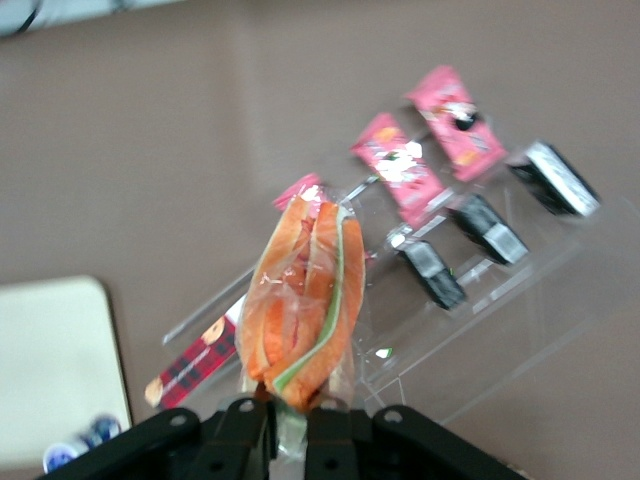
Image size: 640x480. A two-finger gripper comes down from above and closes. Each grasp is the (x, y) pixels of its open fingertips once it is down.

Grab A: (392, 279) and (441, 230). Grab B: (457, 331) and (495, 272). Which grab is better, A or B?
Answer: A

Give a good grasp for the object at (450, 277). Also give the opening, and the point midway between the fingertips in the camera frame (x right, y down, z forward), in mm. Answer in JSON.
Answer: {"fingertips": [[407, 285], [449, 254]], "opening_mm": 53, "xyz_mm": [106, 30, 394]}

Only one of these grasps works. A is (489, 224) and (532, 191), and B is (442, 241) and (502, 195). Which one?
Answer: B

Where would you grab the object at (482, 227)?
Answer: [[461, 245], [502, 211]]

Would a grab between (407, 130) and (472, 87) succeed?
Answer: Yes

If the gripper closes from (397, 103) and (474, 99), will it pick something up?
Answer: Yes

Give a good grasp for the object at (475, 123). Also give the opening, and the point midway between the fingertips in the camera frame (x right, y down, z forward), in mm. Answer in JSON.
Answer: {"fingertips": [[416, 133], [484, 118]], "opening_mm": 79, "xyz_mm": [148, -136, 454]}

